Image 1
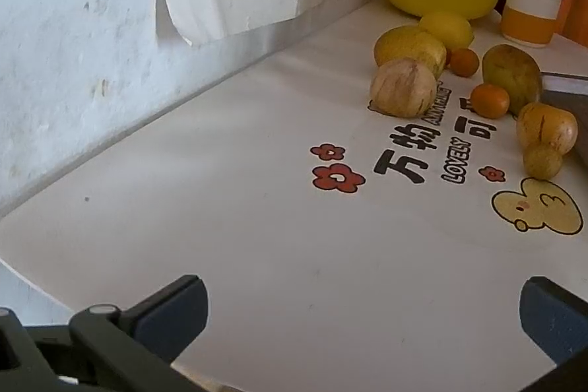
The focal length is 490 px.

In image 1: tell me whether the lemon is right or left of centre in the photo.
Right

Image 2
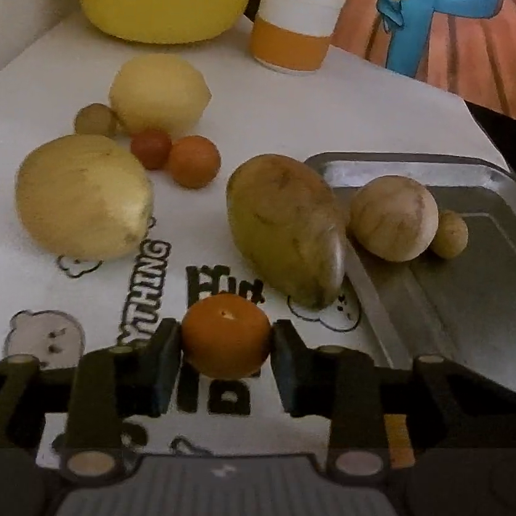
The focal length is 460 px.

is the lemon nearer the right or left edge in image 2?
Left

